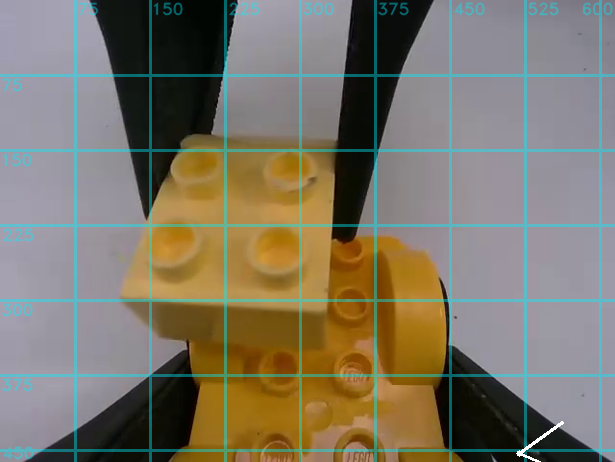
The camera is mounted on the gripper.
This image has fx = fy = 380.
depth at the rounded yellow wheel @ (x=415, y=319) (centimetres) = 8
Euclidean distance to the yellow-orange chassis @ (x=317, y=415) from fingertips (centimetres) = 2
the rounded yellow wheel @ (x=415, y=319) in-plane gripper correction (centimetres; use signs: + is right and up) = +2, +2
